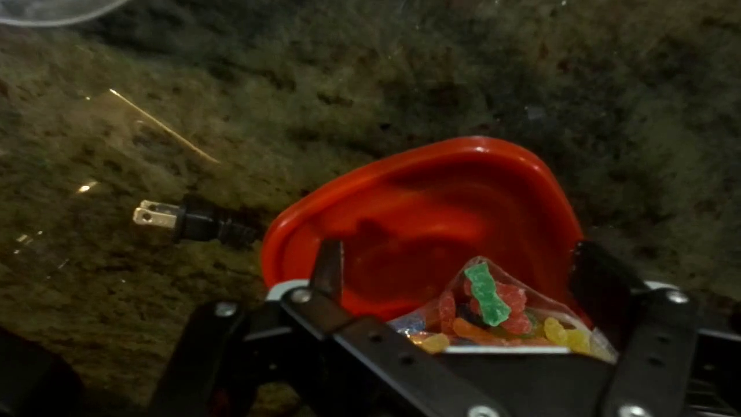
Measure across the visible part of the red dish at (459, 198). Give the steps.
Physical size ≈ 14.4 cm
Opposite edges: (265, 235), (577, 222)
Size in the image = √((577 - 265)² + (235 - 222)²) = 312 px
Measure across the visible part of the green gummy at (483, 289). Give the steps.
Physical size ≈ 2.8 cm
Opposite edges: (471, 266), (501, 322)
Size in the image = √((501 - 471)² + (322 - 266)²) = 64 px
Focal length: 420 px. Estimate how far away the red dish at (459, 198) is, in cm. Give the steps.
Depth = focal length · physical size / size in the image = 420 · 14.4 / 312 = 19.4 cm
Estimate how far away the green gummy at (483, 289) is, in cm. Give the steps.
Depth = focal length · physical size / size in the image = 420 · 2.8 / 64 = 18.4 cm
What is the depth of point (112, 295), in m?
0.257
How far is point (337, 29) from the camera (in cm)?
16.6
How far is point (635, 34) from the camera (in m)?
0.160
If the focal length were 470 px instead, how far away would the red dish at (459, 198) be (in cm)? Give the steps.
Depth = focal length · physical size / size in the image = 470 · 14.4 / 312 = 21.7 cm
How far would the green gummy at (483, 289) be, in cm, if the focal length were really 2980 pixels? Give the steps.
Depth = focal length · physical size / size in the image = 2980 · 2.8 / 64 = 130.4 cm
